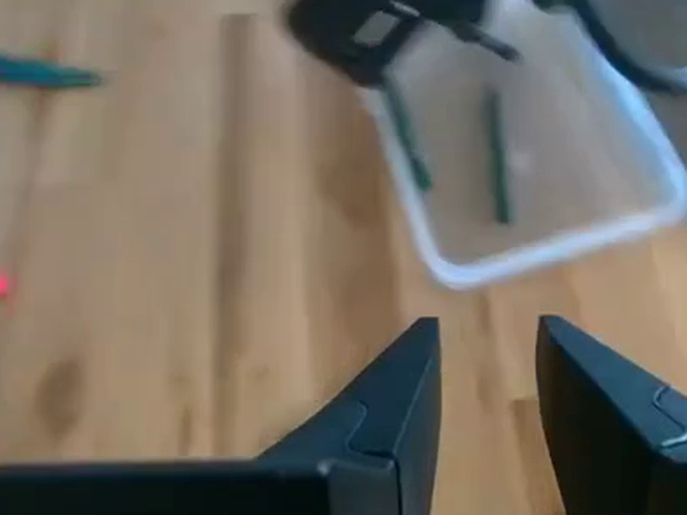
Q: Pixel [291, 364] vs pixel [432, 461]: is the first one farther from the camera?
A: Yes
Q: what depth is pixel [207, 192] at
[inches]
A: 12.0 in
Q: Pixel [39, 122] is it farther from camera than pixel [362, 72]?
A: Yes
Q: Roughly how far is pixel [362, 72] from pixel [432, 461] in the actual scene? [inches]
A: 7.4 in
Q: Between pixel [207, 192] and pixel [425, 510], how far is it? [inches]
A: 9.7 in
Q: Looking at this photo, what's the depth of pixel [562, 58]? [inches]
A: 12.7 in
